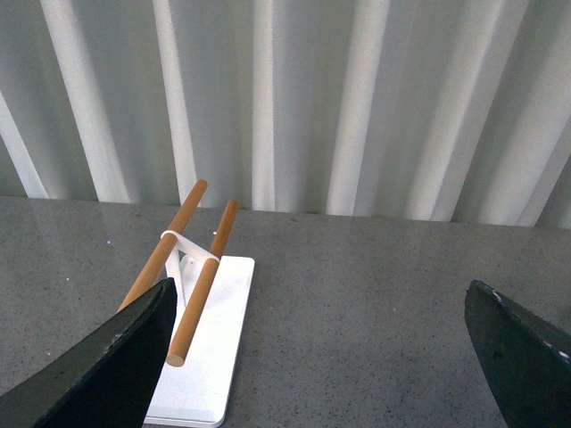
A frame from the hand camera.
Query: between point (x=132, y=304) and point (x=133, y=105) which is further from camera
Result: point (x=133, y=105)
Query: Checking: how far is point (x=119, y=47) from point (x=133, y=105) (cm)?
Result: 9.3 cm
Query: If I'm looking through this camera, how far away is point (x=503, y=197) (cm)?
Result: 65.8 cm
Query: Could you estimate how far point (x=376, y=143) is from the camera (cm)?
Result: 60.9 cm
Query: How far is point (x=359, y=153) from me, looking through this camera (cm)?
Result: 61.2 cm
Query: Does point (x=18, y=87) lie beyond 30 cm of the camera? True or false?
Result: true
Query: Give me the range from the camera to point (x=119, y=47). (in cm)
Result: 55.6 cm
